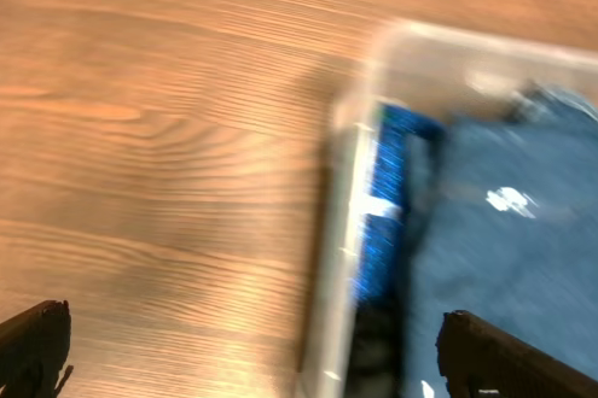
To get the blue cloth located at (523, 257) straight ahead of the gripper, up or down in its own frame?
It's down.
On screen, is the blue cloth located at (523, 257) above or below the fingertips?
The blue cloth located at (523, 257) appears above the fingertips in the photo.
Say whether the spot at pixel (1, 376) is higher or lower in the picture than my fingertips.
In the picture, the spot at pixel (1, 376) appears lower than the fingertips.
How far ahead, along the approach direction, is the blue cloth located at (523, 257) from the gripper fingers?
Roughly 6.4 in ahead of the tips.
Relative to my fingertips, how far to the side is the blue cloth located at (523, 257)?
Close to 7.6 in right.
